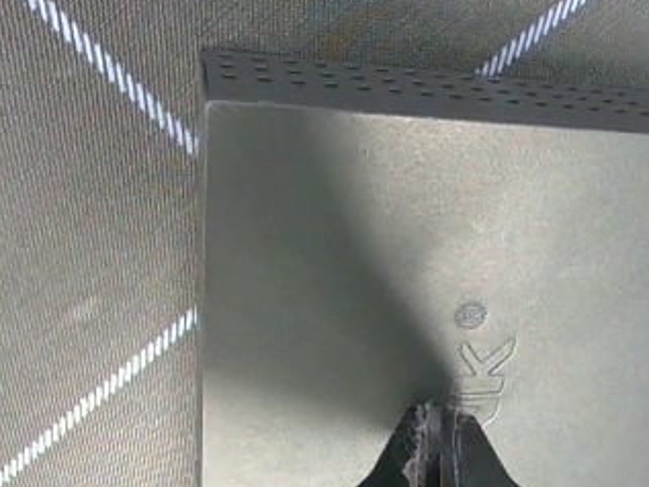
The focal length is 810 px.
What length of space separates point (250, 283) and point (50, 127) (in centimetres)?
4.1

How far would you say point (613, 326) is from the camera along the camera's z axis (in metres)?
0.142

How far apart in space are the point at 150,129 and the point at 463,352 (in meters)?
0.065

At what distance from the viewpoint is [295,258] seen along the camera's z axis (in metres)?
0.127

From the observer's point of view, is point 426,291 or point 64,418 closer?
point 426,291

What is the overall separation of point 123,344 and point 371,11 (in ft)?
0.253

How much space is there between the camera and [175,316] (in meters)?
0.158

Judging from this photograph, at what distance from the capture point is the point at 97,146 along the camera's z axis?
0.141m

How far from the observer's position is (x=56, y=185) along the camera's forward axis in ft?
0.469

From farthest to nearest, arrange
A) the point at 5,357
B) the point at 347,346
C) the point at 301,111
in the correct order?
the point at 5,357, the point at 347,346, the point at 301,111

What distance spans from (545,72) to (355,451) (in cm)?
7.9

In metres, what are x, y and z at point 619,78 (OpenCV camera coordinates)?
(0.055, -0.031, 0.148)

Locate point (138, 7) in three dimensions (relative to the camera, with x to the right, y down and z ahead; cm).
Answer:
(-2.7, -3.5, 13.2)

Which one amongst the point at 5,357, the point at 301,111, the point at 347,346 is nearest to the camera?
the point at 301,111

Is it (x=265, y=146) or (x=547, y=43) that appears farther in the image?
(x=547, y=43)

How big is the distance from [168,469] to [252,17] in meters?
0.097

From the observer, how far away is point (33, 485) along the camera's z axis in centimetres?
17.3

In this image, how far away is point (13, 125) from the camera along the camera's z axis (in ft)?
0.451

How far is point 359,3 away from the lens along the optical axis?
0.444ft

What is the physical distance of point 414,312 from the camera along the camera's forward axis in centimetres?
13.5

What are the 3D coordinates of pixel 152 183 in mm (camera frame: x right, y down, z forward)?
(-29, -10, 145)

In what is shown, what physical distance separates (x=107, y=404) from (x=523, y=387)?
8.2 centimetres

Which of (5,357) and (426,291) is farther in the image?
(5,357)
